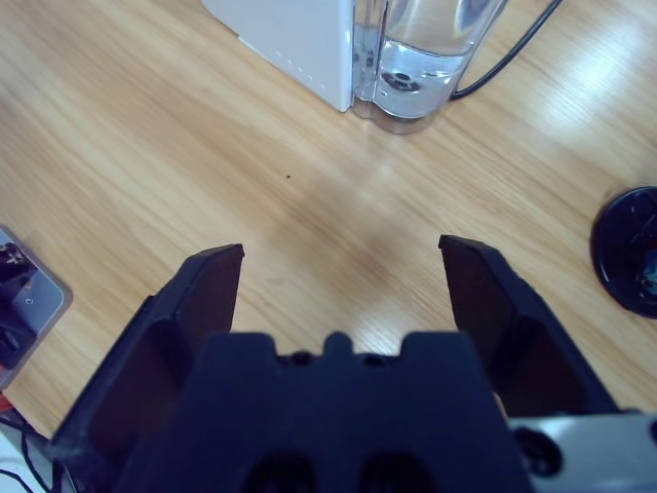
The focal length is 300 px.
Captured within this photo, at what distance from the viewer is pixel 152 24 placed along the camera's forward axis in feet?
0.94

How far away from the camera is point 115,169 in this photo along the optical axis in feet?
0.89

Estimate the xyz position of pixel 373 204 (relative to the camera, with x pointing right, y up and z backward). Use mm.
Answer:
(31, 48, -262)

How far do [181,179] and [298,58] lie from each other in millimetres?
142

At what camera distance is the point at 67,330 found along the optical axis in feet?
0.84

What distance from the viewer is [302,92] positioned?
0.28 m

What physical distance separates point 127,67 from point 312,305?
0.930ft

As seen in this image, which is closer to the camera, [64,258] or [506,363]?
[506,363]

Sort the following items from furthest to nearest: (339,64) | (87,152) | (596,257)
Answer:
(87,152), (596,257), (339,64)

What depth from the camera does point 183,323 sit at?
0.250 ft

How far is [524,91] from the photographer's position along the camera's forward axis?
26.9 centimetres

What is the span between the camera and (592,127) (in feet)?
0.86

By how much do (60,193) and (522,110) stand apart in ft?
1.38

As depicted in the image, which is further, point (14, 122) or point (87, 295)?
point (14, 122)

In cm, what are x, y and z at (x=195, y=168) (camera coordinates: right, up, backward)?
(-12.5, 8.1, -26.9)

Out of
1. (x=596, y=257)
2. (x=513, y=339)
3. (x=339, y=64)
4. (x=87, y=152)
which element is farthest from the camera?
(x=87, y=152)

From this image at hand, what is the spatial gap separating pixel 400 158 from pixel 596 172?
0.17 metres

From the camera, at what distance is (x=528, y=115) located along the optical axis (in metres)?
0.27

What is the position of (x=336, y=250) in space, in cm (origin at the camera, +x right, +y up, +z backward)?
(-0.1, 0.9, -25.8)

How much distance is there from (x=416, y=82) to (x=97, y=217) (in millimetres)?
285

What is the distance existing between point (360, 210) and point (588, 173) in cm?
19.9

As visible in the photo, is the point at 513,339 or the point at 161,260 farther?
the point at 161,260

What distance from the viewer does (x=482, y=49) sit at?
27.4cm
